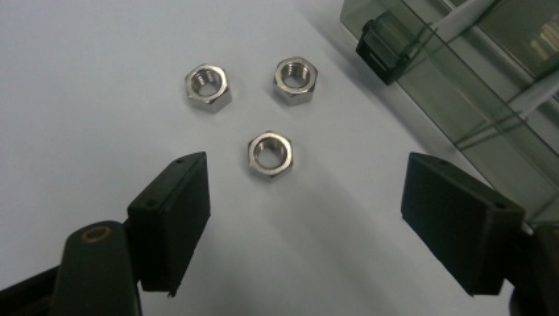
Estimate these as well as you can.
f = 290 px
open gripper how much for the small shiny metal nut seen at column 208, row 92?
2.0 centimeters.
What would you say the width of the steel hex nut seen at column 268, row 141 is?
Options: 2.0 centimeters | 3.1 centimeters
2.0 centimeters
